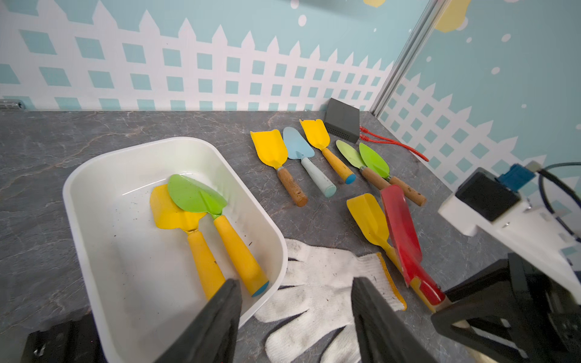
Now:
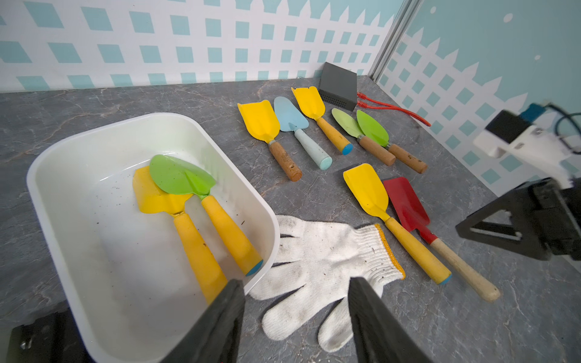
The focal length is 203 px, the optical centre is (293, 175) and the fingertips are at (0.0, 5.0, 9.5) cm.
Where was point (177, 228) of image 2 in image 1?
[190, 244]
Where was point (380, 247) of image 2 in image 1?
[382, 276]
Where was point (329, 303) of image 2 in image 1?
[331, 330]
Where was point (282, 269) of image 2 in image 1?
[286, 292]
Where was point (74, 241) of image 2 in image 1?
[97, 251]
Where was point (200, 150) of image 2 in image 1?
[215, 173]
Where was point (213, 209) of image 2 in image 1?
[225, 229]
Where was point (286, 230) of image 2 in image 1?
[291, 254]
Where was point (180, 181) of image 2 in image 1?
[196, 200]
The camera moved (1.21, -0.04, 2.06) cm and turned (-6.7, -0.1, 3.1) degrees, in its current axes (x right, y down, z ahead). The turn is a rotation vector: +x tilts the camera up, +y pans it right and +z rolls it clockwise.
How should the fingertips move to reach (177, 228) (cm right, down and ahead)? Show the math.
Match in image 1: (190, 244)
Lens distortion: small
Without the rotation = (190, 244) rotated by (6.7, 0.1, -3.1) degrees = (197, 224)
Disparity in x = 197 - 177 = 20 px
Pixels from centre = 197 - 293 = -96 px
Depth = (focal length * move right - pixels from centre * move ahead) / disparity = (203 * 1.21 - (-96) * 2.06) / 20 = (245.63 - (-197.76)) / 20 = 443.39 / 20 = 22.2 cm
Right of the camera: about -12.7 cm
Down from the camera: about 5.4 cm
Offset = (right, down, depth) - fingertips = (-12.7, 5.4, 22.2) - (0.0, 5.0, 9.5) = (-12.7, 0.4, 12.7) cm
Between the fingers? no
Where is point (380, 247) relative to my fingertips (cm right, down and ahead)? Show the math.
Match in image 1: (382, 276)
Lens distortion: small
Without the rotation = (382, 276) rotated by (6.7, 0.1, -3.1) degrees = (383, 243)
Disparity in y = 243 - 247 = -4 px, too small to triangulate
Estimated depth: about 30.0 cm
Right of the camera: about 12.9 cm
Down from the camera: about 9.9 cm
Offset = (right, down, depth) - fingertips = (12.9, 9.9, 30.0) - (0.0, 5.0, 9.5) = (12.9, 4.9, 20.5) cm
Between the fingers? no
